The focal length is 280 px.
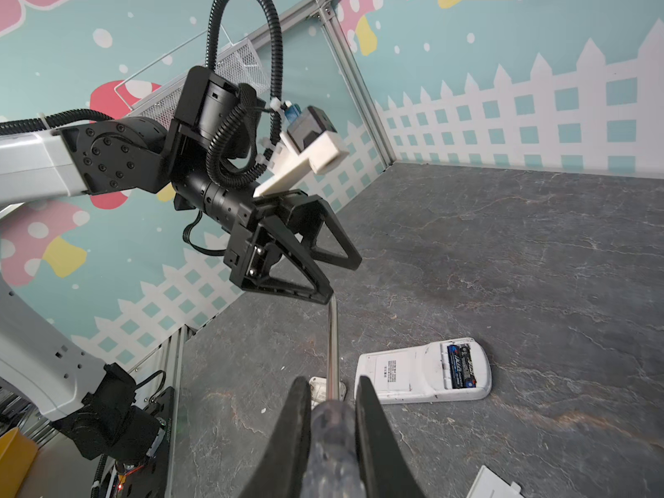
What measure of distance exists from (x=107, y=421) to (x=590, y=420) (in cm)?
53.9

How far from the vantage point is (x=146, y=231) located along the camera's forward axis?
25.75 inches

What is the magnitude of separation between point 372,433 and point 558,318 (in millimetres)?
315

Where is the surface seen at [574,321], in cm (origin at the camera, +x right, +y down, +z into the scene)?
(23.8, 6.7, 27.6)

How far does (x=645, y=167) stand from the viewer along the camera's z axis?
37.0cm

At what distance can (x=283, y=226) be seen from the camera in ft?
0.764

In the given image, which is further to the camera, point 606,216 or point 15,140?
point 606,216

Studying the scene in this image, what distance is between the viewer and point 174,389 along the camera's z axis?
0.561 metres

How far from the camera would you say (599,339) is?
25.6 cm

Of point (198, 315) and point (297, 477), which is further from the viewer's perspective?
point (198, 315)

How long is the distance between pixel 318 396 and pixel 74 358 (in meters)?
0.322

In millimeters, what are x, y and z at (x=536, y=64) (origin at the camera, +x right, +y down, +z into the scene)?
(301, -254, 398)

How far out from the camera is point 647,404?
21.3 centimetres

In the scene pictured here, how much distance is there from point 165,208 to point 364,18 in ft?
2.007

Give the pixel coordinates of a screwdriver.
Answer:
[333, 345]

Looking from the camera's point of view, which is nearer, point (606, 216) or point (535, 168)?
point (606, 216)

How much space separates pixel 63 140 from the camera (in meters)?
0.240

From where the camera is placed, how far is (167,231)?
0.672m
